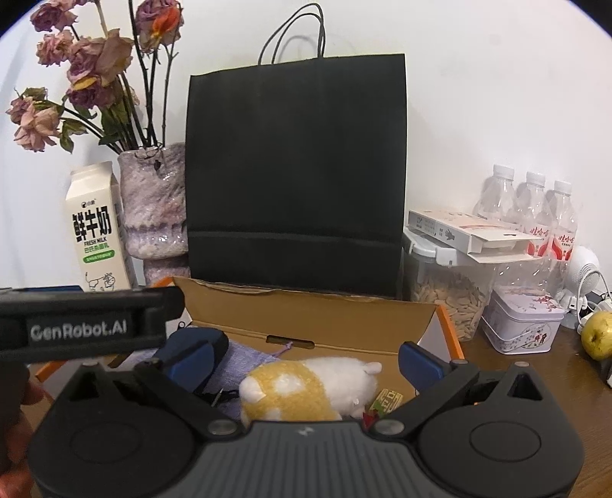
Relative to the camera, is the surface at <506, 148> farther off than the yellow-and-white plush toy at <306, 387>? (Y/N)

Y

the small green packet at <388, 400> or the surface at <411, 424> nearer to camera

surface at <411, 424>

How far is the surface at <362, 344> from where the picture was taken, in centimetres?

31.0

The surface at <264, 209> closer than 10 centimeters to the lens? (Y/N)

N

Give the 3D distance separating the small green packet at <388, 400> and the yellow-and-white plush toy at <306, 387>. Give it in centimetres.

10.4

